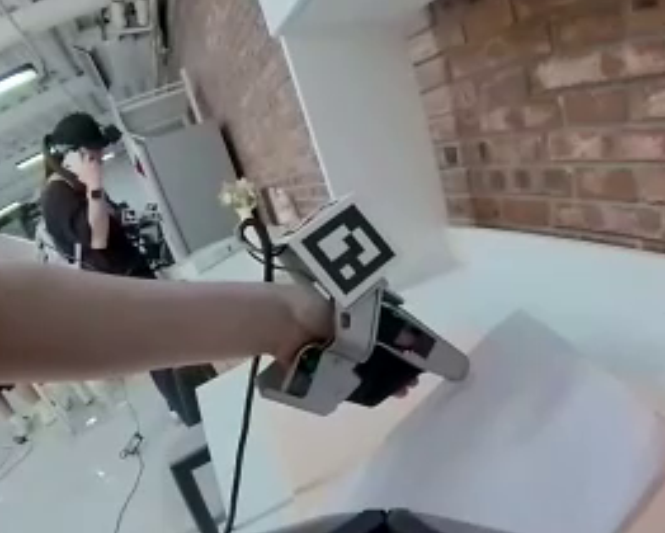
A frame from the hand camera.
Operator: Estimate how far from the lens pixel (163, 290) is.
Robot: 265 mm
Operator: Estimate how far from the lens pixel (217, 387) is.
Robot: 633 mm
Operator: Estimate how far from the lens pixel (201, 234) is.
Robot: 2495 mm
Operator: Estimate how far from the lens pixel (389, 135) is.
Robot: 709 mm
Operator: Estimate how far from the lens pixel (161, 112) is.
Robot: 3019 mm
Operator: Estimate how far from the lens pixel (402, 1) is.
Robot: 581 mm
